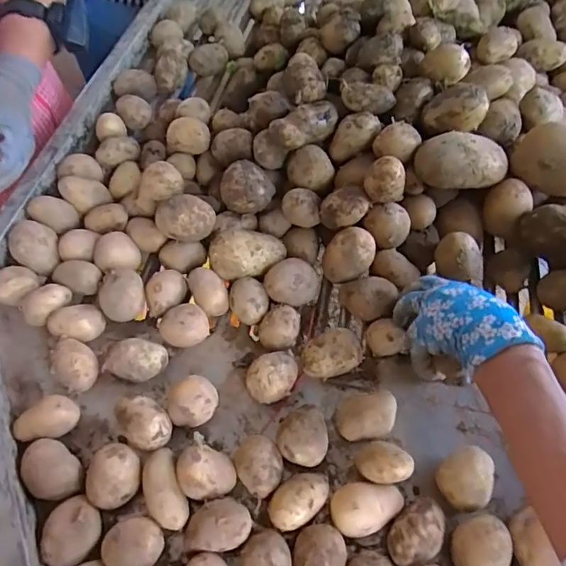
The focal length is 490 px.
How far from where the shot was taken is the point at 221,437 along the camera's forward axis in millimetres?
521

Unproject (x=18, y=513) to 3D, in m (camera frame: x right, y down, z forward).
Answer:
(-0.235, 0.204, 0.432)

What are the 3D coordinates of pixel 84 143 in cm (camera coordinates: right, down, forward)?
(-29.9, -21.0, 73.6)

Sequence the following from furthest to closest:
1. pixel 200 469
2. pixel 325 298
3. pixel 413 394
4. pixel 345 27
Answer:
1. pixel 345 27
2. pixel 325 298
3. pixel 413 394
4. pixel 200 469

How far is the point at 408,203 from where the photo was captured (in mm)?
610

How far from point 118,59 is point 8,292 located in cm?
44.5

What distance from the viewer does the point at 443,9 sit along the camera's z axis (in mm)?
745

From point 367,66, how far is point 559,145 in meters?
0.264

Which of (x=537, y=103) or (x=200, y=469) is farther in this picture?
(x=537, y=103)

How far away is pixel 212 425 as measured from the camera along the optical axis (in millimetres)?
529

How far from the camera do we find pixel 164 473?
18.21 inches

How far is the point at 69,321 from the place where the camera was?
54.6cm

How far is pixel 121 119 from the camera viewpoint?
2.392ft

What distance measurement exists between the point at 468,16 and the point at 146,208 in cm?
57.1

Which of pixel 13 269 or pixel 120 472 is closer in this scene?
pixel 120 472

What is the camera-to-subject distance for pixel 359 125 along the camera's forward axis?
60.6cm

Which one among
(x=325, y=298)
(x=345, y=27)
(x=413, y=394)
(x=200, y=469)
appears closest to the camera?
(x=200, y=469)

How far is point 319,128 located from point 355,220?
134mm

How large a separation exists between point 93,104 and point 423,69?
489 millimetres

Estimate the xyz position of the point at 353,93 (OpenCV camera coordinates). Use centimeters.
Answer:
(8.9, -23.9, 61.4)

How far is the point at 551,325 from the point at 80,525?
20.35 inches

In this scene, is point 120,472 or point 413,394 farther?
point 413,394

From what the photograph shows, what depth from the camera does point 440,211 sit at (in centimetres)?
64.1
